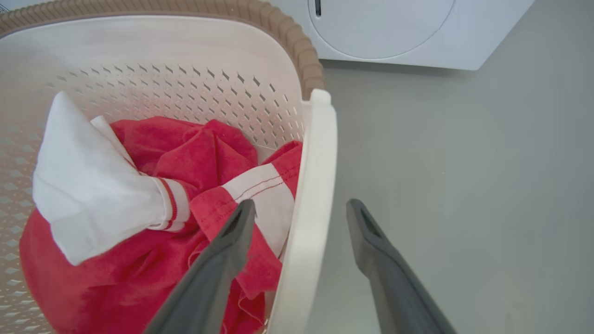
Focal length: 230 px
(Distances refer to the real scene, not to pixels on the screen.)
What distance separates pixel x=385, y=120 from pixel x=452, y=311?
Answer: 7.0 inches
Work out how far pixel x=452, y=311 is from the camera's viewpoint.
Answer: 7.3 inches
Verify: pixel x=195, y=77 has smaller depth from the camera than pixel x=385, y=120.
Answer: yes
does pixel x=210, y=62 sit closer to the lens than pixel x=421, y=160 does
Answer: yes
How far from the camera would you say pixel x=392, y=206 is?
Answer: 8.4 inches
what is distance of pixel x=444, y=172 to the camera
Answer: 8.5 inches
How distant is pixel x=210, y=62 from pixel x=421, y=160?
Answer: 8.1 inches
